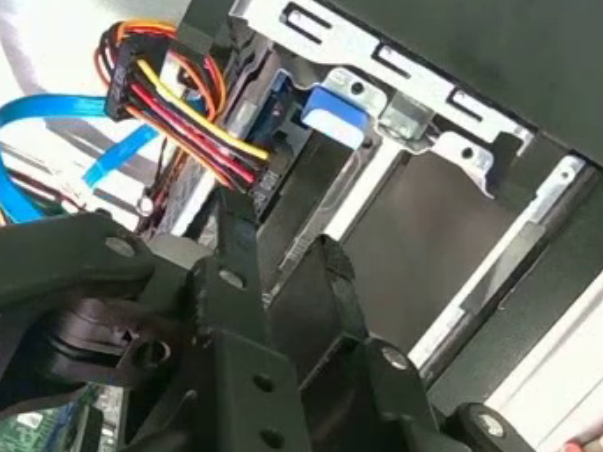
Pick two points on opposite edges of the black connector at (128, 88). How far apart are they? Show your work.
Real size: about 2.6 cm
Edges: (117, 121), (148, 35)
Size in the image = sqrt((148 - 117)^2 + (121 - 35)^2) = 91 px
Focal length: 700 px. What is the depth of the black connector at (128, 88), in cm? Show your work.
Depth = focal length * real size / size in the image = 700 * 2.6 / 91 = 20.0 cm
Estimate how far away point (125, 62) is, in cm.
18.8
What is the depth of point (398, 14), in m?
0.158
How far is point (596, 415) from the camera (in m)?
0.441
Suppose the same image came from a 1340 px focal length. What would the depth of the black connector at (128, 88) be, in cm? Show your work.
Depth = focal length * real size / size in the image = 1340 * 2.6 / 91 = 38.3 cm
